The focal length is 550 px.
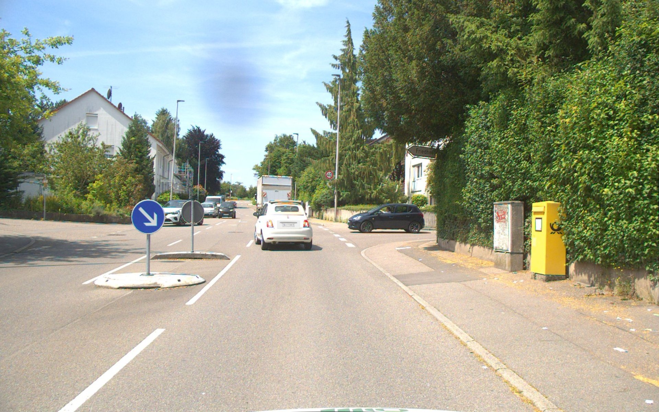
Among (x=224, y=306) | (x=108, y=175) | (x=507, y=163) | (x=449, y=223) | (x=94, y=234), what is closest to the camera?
(x=224, y=306)

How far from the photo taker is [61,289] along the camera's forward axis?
952cm

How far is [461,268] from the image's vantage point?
1192 centimetres

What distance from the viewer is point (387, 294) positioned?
365 inches

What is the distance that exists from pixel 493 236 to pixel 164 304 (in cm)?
757

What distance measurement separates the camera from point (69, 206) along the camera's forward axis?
31.1 metres

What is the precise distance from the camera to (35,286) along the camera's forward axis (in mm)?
9908

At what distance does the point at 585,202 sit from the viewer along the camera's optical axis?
8841 millimetres

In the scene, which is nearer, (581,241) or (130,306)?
(130,306)

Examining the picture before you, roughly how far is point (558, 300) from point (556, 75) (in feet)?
13.6

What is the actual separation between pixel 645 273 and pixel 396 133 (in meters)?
9.15

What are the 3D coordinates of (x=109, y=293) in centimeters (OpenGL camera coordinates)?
(-374, -144, -920)

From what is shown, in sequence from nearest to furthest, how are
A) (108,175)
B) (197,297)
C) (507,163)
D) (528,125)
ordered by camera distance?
(197,297)
(528,125)
(507,163)
(108,175)

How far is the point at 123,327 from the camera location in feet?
22.2

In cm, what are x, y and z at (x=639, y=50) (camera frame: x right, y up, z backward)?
(436, 207, -794)

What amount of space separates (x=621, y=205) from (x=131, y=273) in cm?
927

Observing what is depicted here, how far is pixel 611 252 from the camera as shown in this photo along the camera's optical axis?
832 cm

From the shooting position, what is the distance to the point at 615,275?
8418 millimetres

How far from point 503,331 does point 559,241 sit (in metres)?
3.76

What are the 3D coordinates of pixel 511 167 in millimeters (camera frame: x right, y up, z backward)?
(3578, 678, -11231)

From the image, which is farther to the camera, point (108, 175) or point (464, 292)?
point (108, 175)

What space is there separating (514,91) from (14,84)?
43.8 ft

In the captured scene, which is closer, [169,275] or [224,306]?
[224,306]
